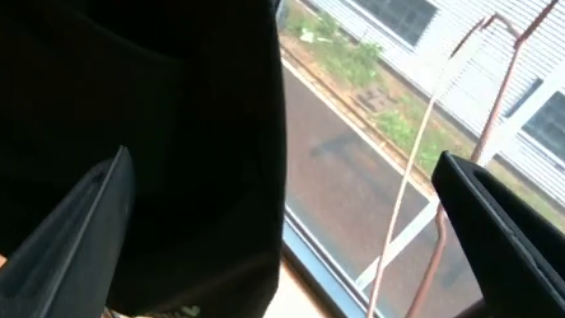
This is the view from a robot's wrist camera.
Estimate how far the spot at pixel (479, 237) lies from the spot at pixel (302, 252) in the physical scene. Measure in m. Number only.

1.14

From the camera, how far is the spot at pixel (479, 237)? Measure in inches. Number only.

5

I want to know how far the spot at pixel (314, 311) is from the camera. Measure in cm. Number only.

114

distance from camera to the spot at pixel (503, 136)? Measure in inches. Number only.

31

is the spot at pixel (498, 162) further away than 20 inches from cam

yes

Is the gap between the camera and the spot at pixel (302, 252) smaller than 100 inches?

yes

